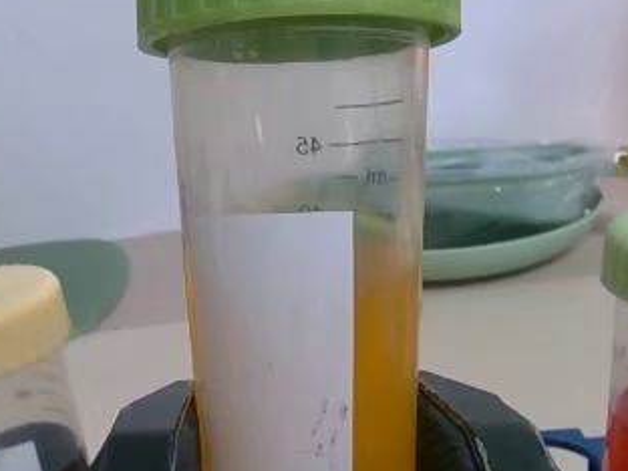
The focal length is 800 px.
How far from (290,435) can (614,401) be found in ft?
0.364

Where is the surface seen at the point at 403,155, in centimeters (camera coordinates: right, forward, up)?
(0.9, 8.5, 0.8)

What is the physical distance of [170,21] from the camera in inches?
3.09

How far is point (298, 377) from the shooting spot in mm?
81

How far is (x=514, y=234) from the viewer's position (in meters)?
0.451

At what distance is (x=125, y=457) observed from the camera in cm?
7.4

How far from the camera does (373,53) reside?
8.1 centimetres

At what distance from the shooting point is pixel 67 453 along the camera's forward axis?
17.7cm

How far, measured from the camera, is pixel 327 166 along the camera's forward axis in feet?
0.263

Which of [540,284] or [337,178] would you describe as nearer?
[337,178]

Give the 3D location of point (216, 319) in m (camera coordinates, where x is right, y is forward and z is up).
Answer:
(-0.010, 0.084, -0.009)

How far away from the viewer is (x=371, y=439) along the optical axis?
8.4cm

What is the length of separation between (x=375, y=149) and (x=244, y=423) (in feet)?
0.102

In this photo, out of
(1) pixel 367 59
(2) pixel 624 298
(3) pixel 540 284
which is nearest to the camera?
(1) pixel 367 59

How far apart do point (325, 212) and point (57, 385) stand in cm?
11.8

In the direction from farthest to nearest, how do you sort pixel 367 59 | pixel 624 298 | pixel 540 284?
pixel 540 284 → pixel 624 298 → pixel 367 59

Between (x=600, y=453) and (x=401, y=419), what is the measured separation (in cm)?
16.4

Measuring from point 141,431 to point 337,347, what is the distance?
0.022 m

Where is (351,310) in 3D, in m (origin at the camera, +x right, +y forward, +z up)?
(0.004, 0.081, -0.008)

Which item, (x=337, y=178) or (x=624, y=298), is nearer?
(x=337, y=178)

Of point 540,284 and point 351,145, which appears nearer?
point 351,145

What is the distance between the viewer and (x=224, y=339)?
0.084m
